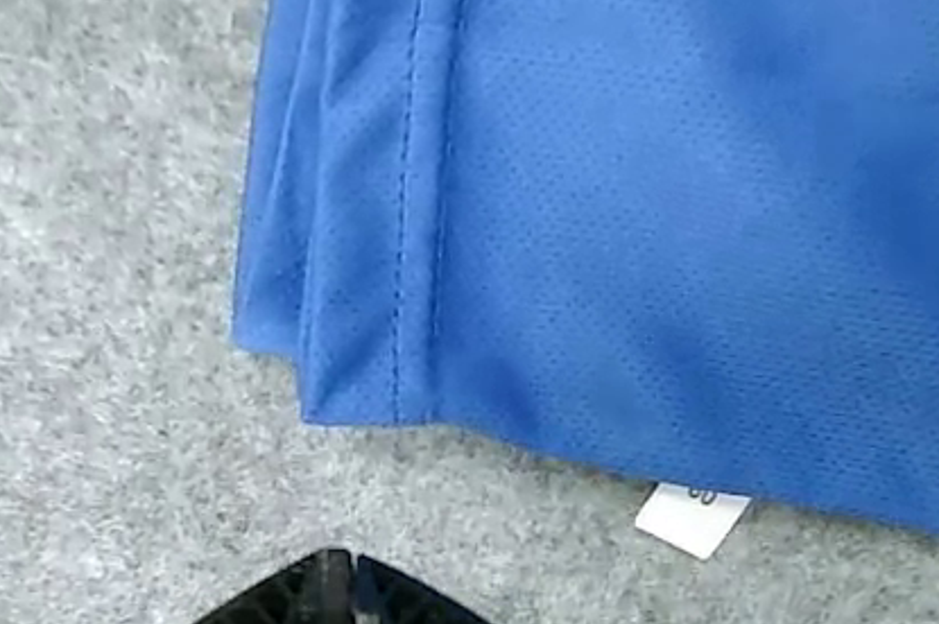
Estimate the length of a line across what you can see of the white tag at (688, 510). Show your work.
Real span ≈ 1.4 cm
Edges: (649, 491), (730, 532)
Apparent span = √((730 − 649)² + (532 − 491)²) = 91 px
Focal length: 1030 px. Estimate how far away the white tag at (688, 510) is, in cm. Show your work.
Distance from the camera = focal length × real span ÷ apparent span = 1030 × 1.4 ÷ 91 = 15.8 cm
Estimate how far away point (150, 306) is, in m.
0.16
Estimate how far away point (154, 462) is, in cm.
16.4
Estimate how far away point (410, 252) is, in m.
0.14
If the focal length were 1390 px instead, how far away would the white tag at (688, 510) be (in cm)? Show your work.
Distance from the camera = focal length × real span ÷ apparent span = 1390 × 1.4 ÷ 91 = 21.4 cm
